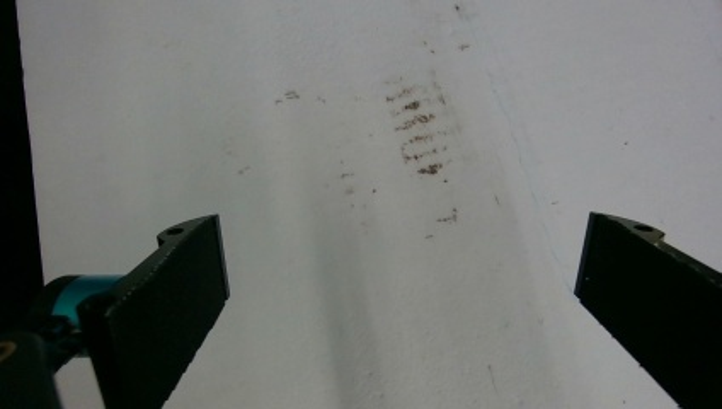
Measured point to point, the surface at 305,62 and the surface at 469,147 are 12.4 cm apart.
The estimated distance from the surface at 140,188 to the surface at 385,370 is 18.6 cm.
The Euclidean distance from the surface at 525,372 to the surface at 644,157 measures 16.8 cm.
The photo places the surface at 525,372 at a depth of 22.1 cm.
The distance from the camera to the surface at 140,188 is 22.8 cm.
The photo places the surface at 644,157 at a depth of 25.4 cm.
Depth-wise, of the surface at 184,280 and the surface at 305,62, the nearer is the surface at 184,280.
The depth of the surface at 469,147 is 24.7 cm.
